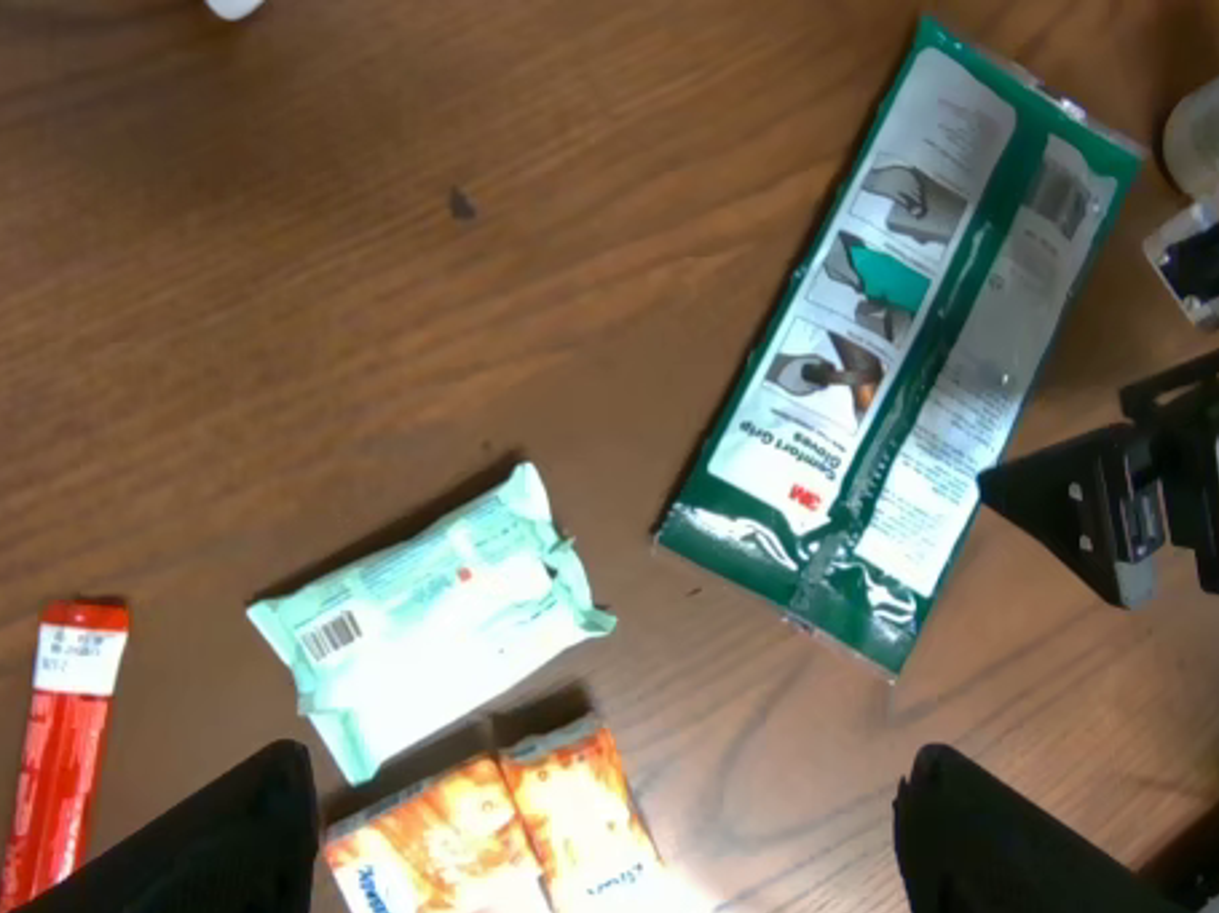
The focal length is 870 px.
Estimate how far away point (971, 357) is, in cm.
42.6
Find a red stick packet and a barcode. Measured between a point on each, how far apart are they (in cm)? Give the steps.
Red stick packet: pixel (87, 627), depth ≈ 34.7 cm
Barcode: pixel (1056, 202), depth ≈ 44.5 cm
Offset in the image plane ≈ 48.6 cm
Depth offset = 44.5 − 34.7 = 9.8 cm
Total distance = √(offset in the image plane² + depth offset²) = √(48.6² + 9.8²) = 49.6 cm
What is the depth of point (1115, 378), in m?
0.46
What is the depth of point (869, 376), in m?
0.41
